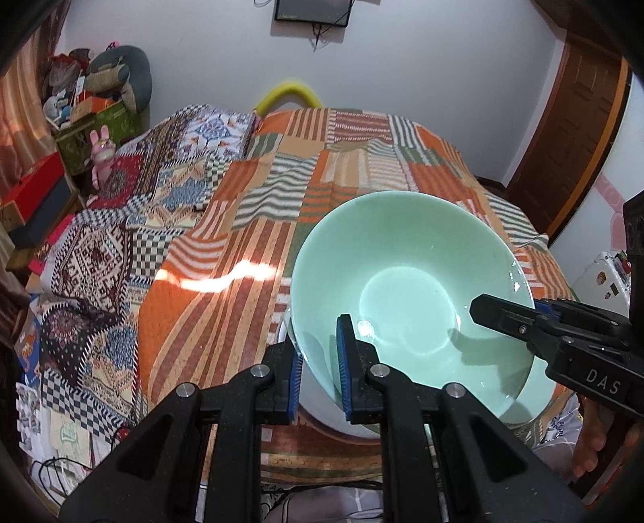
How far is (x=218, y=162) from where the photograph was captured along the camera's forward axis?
0.543 m

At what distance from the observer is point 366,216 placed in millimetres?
143

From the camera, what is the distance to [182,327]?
0.237 meters

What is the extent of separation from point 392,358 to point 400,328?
20 mm

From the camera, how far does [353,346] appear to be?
0.091m

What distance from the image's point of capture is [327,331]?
11.7 centimetres

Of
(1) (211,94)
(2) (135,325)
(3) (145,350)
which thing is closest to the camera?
(3) (145,350)

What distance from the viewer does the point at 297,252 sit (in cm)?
31.1

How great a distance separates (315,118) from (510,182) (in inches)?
87.18

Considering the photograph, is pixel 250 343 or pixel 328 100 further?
pixel 328 100

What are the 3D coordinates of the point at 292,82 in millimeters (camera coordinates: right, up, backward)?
(-178, 1042, -1174)

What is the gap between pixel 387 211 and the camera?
0.486 feet

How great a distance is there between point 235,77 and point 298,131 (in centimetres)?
90.1

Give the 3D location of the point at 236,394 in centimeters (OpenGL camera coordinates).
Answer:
(-2.6, -4.1, -6.4)

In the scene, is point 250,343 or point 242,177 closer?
point 250,343

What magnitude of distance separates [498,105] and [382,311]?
7.264 feet

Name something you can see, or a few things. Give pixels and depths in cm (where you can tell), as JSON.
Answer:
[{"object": "pale green bowl", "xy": [406, 289], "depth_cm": 15.7}, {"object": "white bowl", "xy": [322, 410]}, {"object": "wooden door", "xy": [571, 133]}]

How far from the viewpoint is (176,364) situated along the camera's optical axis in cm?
20.4
